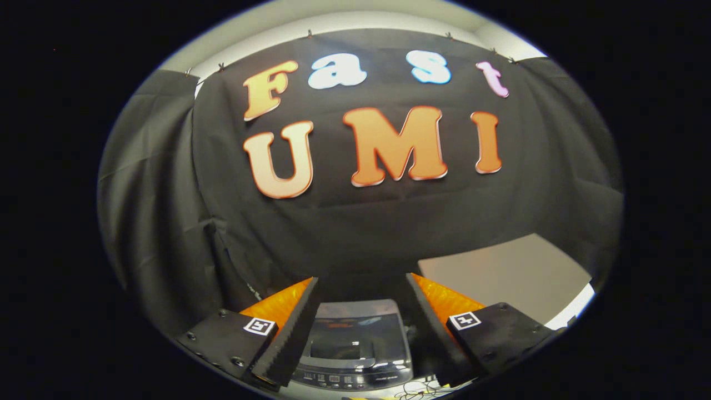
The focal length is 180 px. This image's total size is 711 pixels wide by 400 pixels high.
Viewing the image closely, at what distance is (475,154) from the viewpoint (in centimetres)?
61.6

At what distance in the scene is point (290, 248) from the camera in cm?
76.0

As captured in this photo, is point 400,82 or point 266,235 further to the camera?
point 266,235

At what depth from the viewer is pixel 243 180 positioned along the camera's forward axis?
0.677 metres

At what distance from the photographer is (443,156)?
2.046ft

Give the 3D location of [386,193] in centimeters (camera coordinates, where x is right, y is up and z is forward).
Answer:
(9.7, 3.9, 67.1)

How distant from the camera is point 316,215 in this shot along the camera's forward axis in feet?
2.319

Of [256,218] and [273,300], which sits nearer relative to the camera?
[273,300]

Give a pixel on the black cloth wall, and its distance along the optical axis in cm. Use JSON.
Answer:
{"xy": [355, 222], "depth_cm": 70.8}

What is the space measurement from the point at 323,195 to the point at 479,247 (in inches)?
31.61

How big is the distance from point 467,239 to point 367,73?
3.117 ft

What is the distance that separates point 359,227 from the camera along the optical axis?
28.08 inches

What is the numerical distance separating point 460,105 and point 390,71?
1.109ft

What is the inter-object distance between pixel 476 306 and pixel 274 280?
1.024 metres

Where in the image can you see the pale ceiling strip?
(333, 16)

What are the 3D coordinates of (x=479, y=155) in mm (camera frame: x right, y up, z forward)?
(507, 230, 616)

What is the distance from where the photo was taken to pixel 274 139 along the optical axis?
2.038 ft

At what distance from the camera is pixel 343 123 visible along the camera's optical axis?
59.9 centimetres

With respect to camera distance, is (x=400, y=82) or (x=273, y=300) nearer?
(x=273, y=300)
